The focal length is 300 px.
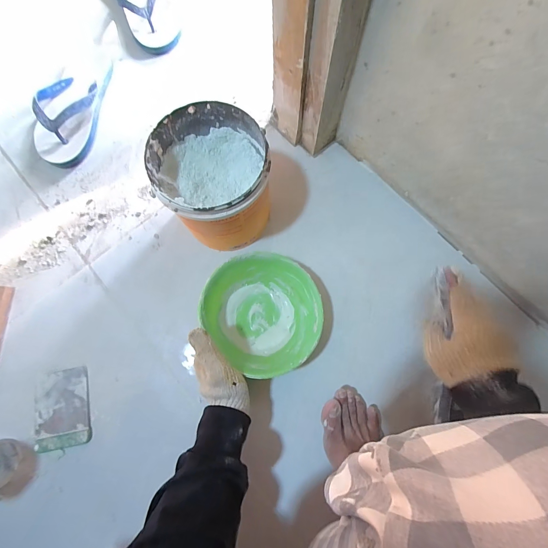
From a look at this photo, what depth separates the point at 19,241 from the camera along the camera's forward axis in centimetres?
50.7

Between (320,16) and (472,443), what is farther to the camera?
(320,16)

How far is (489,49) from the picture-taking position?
10.75 inches

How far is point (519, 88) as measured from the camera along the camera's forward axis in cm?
27.6

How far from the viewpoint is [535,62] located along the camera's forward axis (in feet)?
0.832

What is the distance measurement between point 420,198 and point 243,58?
429 mm

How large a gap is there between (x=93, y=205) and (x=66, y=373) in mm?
288

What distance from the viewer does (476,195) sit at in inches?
15.70

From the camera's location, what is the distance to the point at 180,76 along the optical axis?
58.1 centimetres

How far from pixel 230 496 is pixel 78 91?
728 mm

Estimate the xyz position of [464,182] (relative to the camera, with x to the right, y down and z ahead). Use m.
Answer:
(0.259, -0.124, 0.401)

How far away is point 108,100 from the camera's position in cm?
56.2

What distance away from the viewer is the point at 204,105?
385mm

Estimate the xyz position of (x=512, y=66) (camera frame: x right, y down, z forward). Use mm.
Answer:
(217, -188, 268)

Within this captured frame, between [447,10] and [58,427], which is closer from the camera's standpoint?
[447,10]

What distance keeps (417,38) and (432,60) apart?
0.091 ft

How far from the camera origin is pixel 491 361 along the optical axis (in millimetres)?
303

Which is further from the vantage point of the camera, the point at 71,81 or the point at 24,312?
the point at 71,81

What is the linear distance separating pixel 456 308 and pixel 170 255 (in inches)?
16.82

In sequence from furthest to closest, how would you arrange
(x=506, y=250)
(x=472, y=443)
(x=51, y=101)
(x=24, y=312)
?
(x=51, y=101), (x=24, y=312), (x=506, y=250), (x=472, y=443)

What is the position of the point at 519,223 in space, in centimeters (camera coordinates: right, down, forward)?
(31.0, -6.4, 37.2)

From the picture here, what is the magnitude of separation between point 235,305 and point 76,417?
299 mm

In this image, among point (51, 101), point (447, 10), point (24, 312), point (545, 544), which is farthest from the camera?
point (51, 101)
